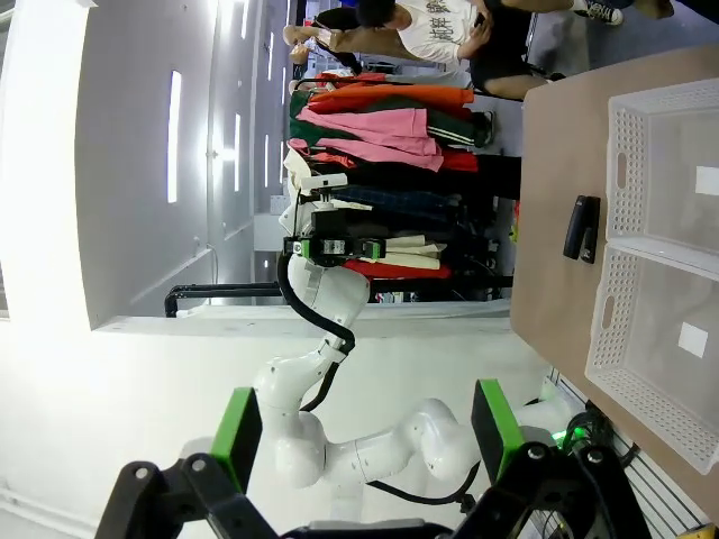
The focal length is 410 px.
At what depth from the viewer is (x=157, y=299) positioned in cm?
243.7

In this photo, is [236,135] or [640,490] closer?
[640,490]

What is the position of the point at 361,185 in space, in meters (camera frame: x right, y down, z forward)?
(0.002, -0.405, 1.800)

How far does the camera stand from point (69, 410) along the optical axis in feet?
5.645

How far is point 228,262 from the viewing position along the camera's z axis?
4053mm

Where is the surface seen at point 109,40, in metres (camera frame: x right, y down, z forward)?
(-1.350, -1.264, 1.628)

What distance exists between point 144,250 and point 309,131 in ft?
4.440

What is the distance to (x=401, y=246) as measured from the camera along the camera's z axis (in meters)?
2.000

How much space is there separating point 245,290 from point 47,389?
1290 mm

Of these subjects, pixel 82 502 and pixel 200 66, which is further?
pixel 200 66

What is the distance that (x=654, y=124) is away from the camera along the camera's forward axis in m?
0.458

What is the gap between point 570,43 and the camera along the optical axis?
5.852 feet

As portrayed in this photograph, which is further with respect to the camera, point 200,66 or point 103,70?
point 200,66

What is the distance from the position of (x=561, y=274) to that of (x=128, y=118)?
2331 mm

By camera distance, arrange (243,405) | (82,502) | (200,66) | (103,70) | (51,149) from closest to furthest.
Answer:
1. (243,405)
2. (51,149)
3. (103,70)
4. (82,502)
5. (200,66)

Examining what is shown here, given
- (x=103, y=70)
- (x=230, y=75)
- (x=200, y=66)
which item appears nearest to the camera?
(x=103, y=70)

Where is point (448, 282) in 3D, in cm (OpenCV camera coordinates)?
(51.1, 3.7, 232.8)

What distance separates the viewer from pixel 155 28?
84.62 inches

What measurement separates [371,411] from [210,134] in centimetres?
289.0

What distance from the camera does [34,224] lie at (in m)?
1.517

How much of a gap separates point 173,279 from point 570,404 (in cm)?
259.0

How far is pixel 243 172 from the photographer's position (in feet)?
14.418

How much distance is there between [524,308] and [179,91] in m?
2.905
